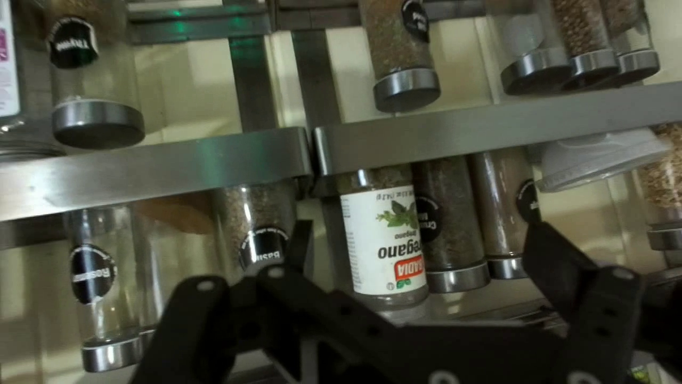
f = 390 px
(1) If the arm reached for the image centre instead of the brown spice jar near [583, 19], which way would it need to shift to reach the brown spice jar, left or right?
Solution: right
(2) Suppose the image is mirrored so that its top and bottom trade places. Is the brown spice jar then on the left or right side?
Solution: right
